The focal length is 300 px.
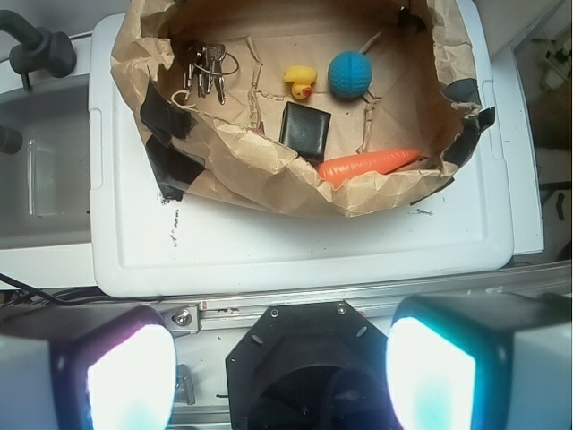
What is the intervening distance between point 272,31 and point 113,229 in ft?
0.854

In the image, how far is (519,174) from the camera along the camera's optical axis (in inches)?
11.23

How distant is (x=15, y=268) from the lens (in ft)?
0.976

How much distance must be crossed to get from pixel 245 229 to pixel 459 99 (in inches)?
7.92

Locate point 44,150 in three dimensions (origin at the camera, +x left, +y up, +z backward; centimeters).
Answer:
(25.2, 7.5, -30.9)

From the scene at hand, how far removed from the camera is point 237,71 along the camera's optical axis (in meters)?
0.298

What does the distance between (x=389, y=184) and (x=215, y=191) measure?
5.77 inches

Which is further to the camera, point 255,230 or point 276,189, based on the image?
point 255,230

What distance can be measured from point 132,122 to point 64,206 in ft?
0.382

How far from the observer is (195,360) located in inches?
11.18

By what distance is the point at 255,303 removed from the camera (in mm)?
286

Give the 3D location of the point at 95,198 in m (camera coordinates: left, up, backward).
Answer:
(0.180, 0.021, -0.293)

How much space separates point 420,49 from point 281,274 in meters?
0.260

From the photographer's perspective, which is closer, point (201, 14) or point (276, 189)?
point (276, 189)

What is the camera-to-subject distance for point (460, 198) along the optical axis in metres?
0.285

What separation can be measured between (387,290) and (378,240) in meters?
0.049

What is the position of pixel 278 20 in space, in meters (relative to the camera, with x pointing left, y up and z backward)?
(-0.007, 0.206, -0.296)

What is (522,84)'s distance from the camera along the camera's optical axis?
302 millimetres

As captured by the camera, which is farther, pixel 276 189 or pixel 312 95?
pixel 312 95

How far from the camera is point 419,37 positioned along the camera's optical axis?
0.272 m

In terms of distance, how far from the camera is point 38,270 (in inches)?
11.67
